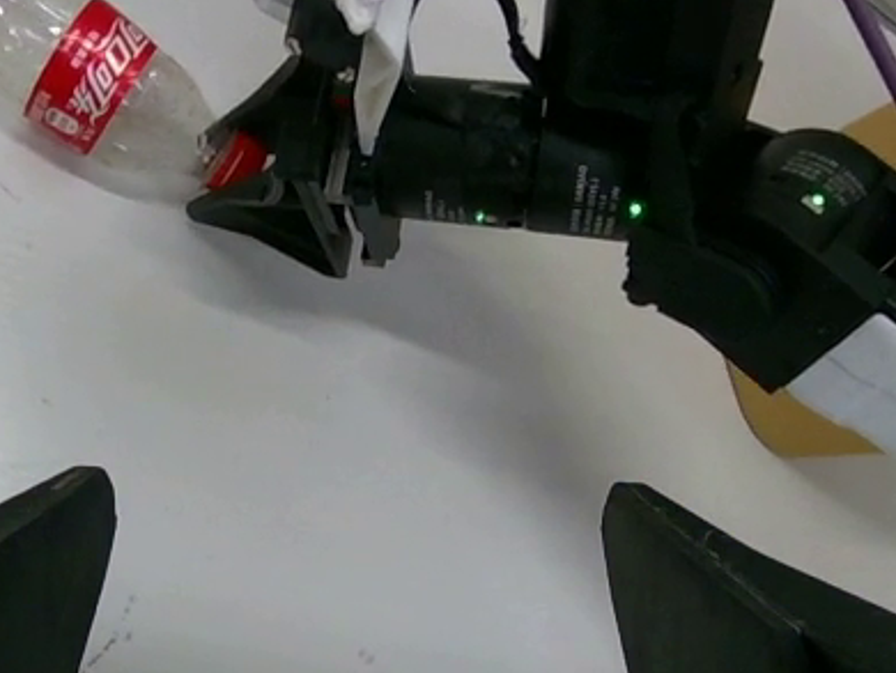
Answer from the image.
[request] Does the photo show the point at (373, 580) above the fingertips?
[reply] no
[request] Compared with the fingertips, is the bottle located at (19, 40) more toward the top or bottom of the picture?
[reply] top
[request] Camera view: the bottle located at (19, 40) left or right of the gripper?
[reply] left
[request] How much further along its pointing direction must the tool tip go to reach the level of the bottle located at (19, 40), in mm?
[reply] 255 millimetres
